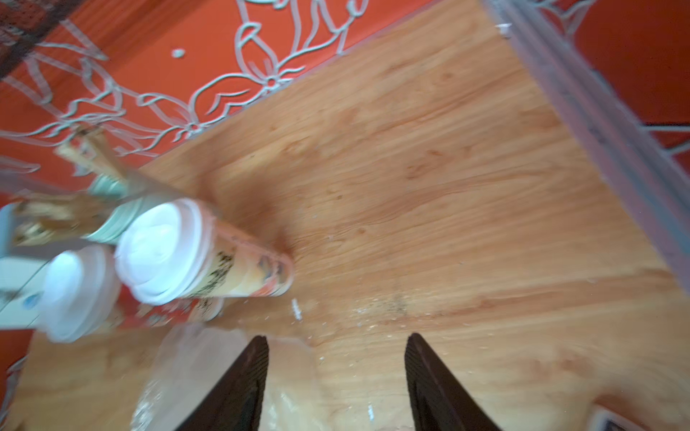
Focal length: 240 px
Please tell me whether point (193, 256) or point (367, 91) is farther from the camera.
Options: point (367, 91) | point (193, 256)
point (367, 91)
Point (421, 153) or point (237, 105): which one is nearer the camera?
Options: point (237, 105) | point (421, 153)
point (421, 153)
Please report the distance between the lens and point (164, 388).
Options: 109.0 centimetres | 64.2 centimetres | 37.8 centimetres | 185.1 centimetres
37.8 centimetres
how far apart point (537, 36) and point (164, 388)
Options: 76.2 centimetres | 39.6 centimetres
76.2 centimetres
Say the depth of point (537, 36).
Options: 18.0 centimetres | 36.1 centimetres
36.1 centimetres
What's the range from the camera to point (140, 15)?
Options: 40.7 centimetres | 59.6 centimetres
40.7 centimetres
